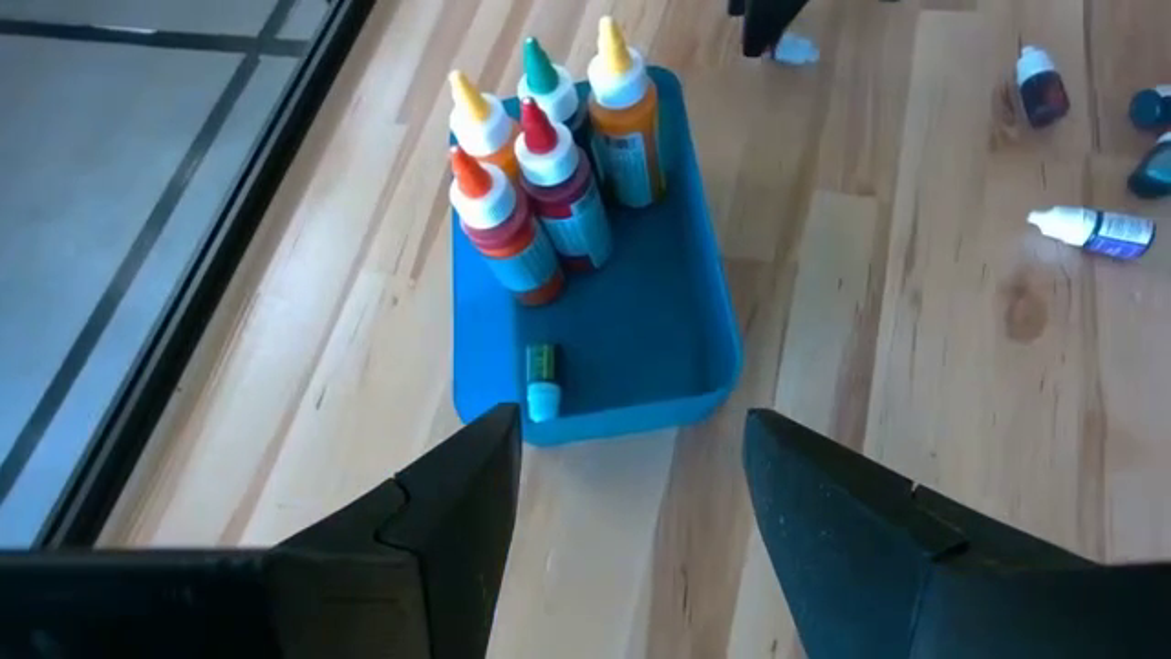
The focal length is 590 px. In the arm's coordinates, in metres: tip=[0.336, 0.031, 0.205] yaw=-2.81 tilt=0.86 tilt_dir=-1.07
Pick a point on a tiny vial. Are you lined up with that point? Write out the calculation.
Tiny vial: pixel (1038, 79)
Where the gripper would land if lowered vertically: (691, 570)
Offset right in the picture ≈ 0.209 m
Offset up in the picture ≈ 0.237 m
Picture right, in the arm's axes = (cos(yaw), sin(yaw)) = (cos(-2.81), sin(-2.81)) = (-0.946, -0.326)
Picture up, in the arm's axes = (-sin(yaw), cos(yaw)) = (0.326, -0.946)
Move = offset right × picture right + offset up × picture up = 0.209 × (-0.946, -0.326) + 0.237 × (0.326, -0.946) = (-0.120, -0.292) m
Goal = tip + move = (0.336, 0.031) + (-0.120, -0.292) = (0.216, -0.261) m
Length of the move = √((-0.120)² + (-0.292)²) = 0.316 m
Lined up (within 0.02 m)? 0.316 ≥ 0.02, so no
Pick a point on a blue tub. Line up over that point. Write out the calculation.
Blue tub: pixel (641, 321)
Where the gripper would land if lowered vertically: (691, 570)
Offset right in the picture ≈ -0.016 m
Offset up in the picture ≈ 0.127 m
Picture right, in the arm's axes = (cos(yaw), sin(yaw)) = (cos(-2.81), sin(-2.81)) = (-0.946, -0.326)
Picture up, in the arm's axes = (-sin(yaw), cos(yaw)) = (0.326, -0.946)
Move = offset right × picture right + offset up × picture up = -0.016 × (-0.946, -0.326) + 0.127 × (0.326, -0.946) = (0.057, -0.115) m
Goal = tip + move = (0.336, 0.031) + (0.057, -0.115) = (0.393, -0.084) m
Length of the move = √(0.057² + (-0.115)²) = 0.128 m
Lined up before the move (within 0.02 m)? 0.128 ≥ 0.02, so no
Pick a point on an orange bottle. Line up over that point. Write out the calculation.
Orange bottle: pixel (485, 129)
Where the gripper would land if lowered vertically: (691, 570)
Offset right in the picture ≈ -0.075 m
Offset up in the picture ≈ 0.180 m
Picture right, in the arm's axes = (cos(yaw), sin(yaw)) = (cos(-2.81), sin(-2.81)) = (-0.946, -0.326)
Picture up, in the arm's axes = (-sin(yaw), cos(yaw)) = (0.326, -0.946)
Move = offset right × picture right + offset up × picture up = -0.075 × (-0.946, -0.326) + 0.180 × (0.326, -0.946) = (0.130, -0.146) m
Goal = tip + move = (0.336, 0.031) + (0.130, -0.146) = (0.466, -0.115) m
Length of the move = √(0.130² + (-0.146)²) = 0.195 m
Lined up before the move (within 0.02 m)? 0.195 ≥ 0.02, so no
